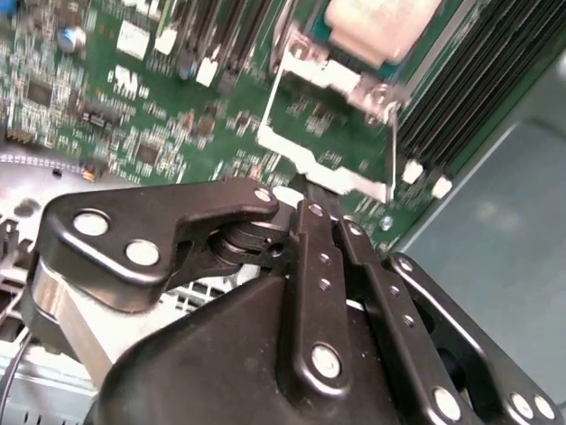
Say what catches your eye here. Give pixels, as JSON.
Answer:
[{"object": "cpu cover", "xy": [327, 172]}]

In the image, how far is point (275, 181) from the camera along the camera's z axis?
209 mm

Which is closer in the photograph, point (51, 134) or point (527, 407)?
point (527, 407)

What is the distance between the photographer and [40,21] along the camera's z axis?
162 millimetres

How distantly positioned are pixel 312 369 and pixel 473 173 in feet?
0.59

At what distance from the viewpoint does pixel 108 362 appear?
0.06 metres

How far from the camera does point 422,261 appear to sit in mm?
210

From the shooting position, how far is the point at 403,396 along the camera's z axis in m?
0.07

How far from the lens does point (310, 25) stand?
16.0 centimetres

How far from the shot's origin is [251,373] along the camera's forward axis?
6.2 cm

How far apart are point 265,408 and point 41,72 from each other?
192mm

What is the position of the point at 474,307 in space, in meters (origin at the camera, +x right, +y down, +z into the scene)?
(0.088, 0.044, 0.163)

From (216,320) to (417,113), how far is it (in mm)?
157

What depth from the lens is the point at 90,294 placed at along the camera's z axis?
6.8 cm

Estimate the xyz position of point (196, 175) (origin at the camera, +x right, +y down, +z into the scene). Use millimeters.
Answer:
(-50, -21, 206)

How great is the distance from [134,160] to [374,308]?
16.2 cm

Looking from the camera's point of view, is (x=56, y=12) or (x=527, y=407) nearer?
(x=527, y=407)

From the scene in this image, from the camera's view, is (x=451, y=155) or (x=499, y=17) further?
(x=451, y=155)
